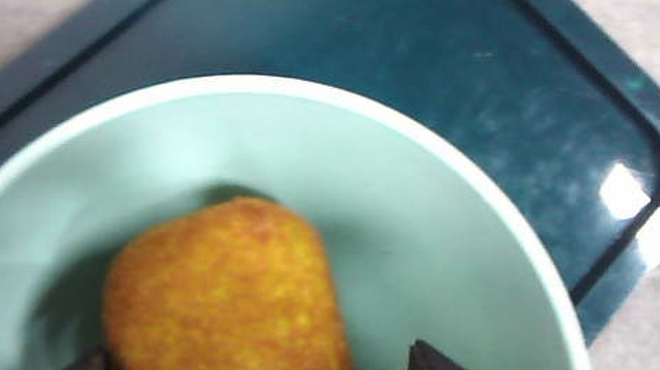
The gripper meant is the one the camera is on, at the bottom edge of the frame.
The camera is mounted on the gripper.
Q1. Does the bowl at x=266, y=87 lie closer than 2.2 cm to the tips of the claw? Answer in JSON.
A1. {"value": false}

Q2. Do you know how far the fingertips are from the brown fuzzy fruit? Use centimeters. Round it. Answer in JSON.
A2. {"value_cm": 1}

